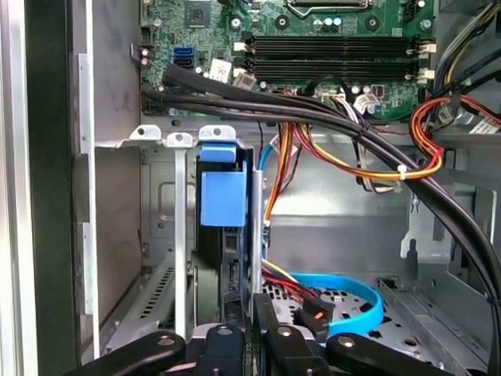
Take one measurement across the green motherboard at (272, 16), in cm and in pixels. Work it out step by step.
Real size ≈ 24.5 cm
Endpoints: (142, 16), (433, 16)
Size in pixels = 433 - 142 = 291 px
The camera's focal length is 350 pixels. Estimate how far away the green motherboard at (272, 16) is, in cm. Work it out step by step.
Depth = focal length * real size / size in pixels = 350 * 24.5 / 291 = 29.5 cm
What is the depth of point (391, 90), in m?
0.297
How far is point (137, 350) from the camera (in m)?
0.097
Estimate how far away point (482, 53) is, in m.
0.297
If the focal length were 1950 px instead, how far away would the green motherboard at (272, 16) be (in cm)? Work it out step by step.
Depth = focal length * real size / size in pixels = 1950 * 24.5 / 291 = 164.2 cm
